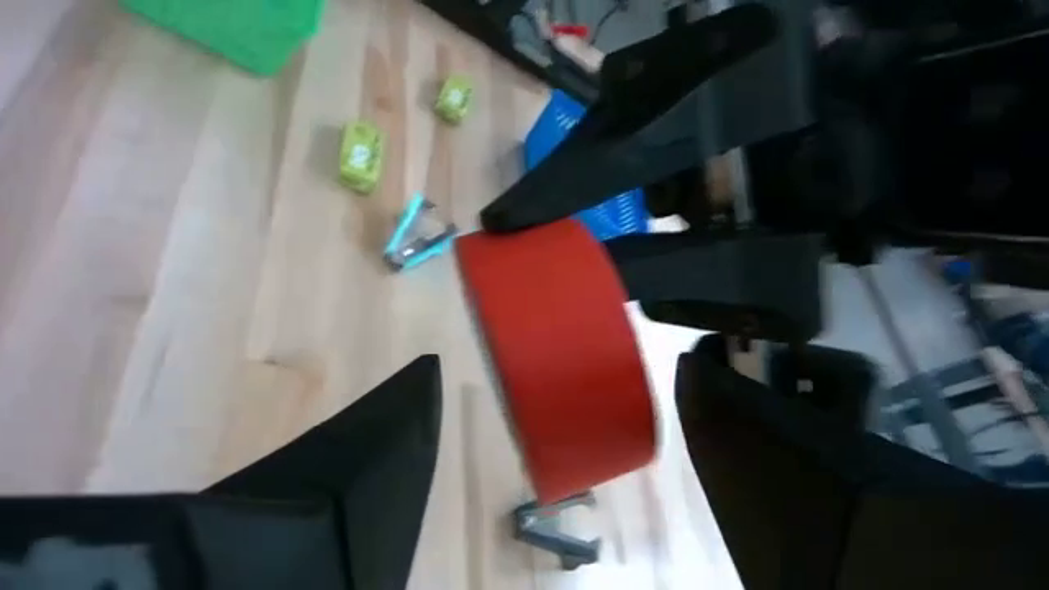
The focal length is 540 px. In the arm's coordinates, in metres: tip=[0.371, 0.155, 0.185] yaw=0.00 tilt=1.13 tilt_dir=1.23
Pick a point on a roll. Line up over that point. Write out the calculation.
Roll: pixel (558, 369)
Going straight down, the gripper lands at: (573, 385)
Gap right in the picture ≈ -0.009 m
Gap up in the picture ≈ -0.002 m
Picture right, in the arm's axes = (cos(yaw), sin(yaw)) = (cos(0.00), sin(0.00)) = (1.000, 0.000)
Picture up, in the arm's axes = (-sin(yaw), cos(yaw)) = (0.000, 1.000)
Move = gap right × picture right + gap up × picture up = -0.009 × (1.000, 0.000) + (-0.002) × (0.000, 1.000) = (-0.009, -0.002) m
Target = tip + move = (0.371, 0.155) + (-0.009, -0.002) = (0.362, 0.153) m
Length of the move = √((-0.009)² + (-0.002)²) = 0.009 m
Lined up already (within 0.02 m)? 0.009 < 0.02, so yes
